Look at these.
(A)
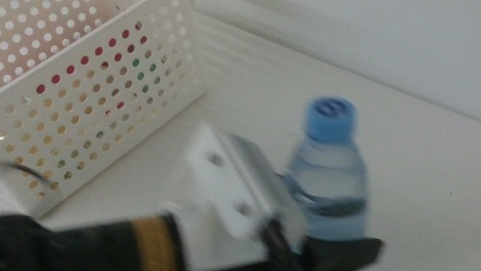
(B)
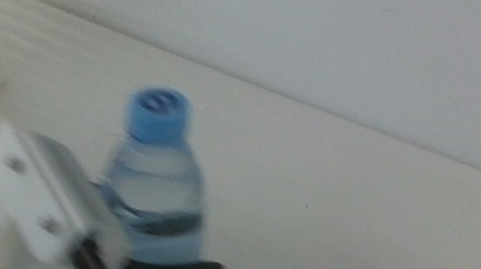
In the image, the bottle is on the left.
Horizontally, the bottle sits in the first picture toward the right.
